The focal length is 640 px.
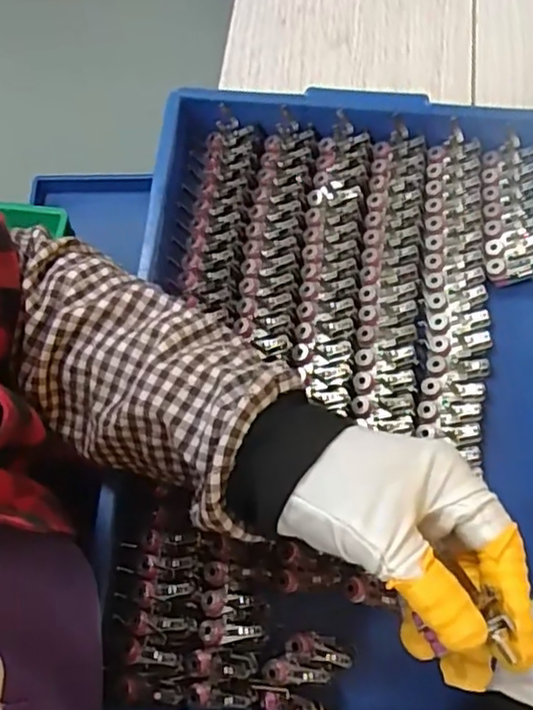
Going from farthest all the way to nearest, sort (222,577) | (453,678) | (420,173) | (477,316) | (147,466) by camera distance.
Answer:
(420,173) > (477,316) > (222,577) > (147,466) > (453,678)

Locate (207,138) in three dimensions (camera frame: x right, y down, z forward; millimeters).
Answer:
(-46, -162, 483)

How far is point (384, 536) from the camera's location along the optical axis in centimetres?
24.7

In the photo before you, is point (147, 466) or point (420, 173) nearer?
point (147, 466)

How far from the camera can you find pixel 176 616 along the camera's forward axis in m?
0.352

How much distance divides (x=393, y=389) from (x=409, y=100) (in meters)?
0.217

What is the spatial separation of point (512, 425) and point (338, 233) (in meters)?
0.173

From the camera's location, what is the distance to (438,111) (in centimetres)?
48.1

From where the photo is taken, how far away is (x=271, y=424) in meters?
0.276

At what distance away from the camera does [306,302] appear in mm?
433

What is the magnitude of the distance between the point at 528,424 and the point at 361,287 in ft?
0.462

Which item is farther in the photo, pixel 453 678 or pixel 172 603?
pixel 172 603

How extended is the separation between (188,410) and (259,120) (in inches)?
10.93

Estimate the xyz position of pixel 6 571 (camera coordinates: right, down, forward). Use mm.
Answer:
(-105, 88, 247)

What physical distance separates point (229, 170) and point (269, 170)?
0.030 metres

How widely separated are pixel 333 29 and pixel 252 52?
0.071m

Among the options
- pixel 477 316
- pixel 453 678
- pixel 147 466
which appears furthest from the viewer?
pixel 477 316

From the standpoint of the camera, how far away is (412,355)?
0.421 metres

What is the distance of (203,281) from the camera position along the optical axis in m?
0.432

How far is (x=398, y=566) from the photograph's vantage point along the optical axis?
0.245m

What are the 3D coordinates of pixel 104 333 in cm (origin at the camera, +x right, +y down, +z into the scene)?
(-8.5, -1.1, 32.7)

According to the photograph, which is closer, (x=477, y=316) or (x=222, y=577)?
(x=222, y=577)

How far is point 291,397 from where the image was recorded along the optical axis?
0.288 meters
